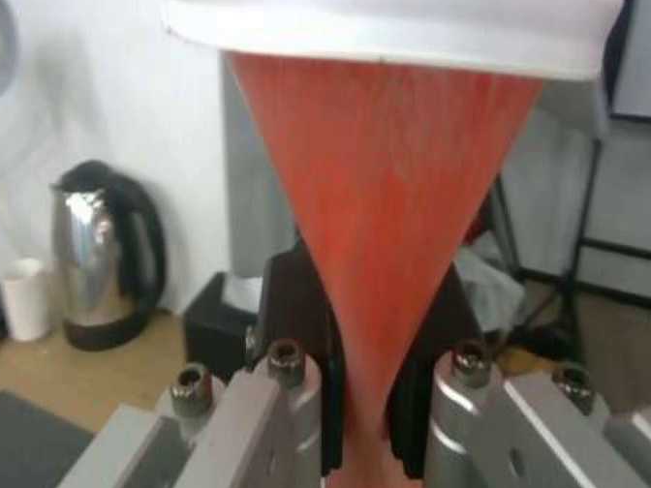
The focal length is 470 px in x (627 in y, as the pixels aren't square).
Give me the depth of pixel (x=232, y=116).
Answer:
The camera is 75.6 cm from pixel (x=232, y=116).
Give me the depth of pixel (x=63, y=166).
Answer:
The camera is 91.2 cm from pixel (x=63, y=166).
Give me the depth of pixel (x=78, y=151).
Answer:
The camera is 88.3 cm from pixel (x=78, y=151).
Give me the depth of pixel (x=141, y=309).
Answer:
The camera is 83.0 cm from pixel (x=141, y=309).
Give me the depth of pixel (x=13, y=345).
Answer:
The camera is 81.0 cm from pixel (x=13, y=345).
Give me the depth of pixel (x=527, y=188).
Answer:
The camera is 263.4 cm from pixel (x=527, y=188).
